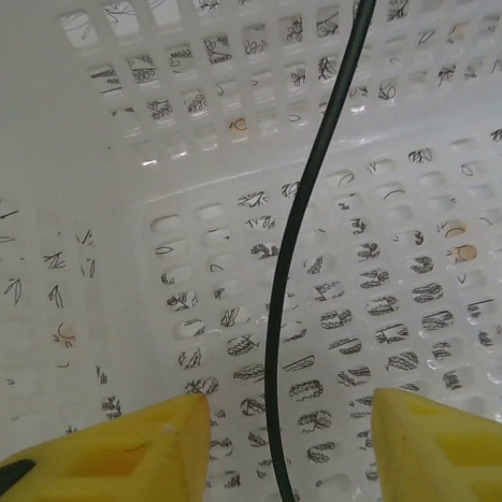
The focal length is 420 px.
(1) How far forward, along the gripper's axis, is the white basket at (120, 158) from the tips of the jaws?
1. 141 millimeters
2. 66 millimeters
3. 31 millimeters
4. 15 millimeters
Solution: 2
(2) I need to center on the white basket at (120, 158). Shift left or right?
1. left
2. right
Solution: 1
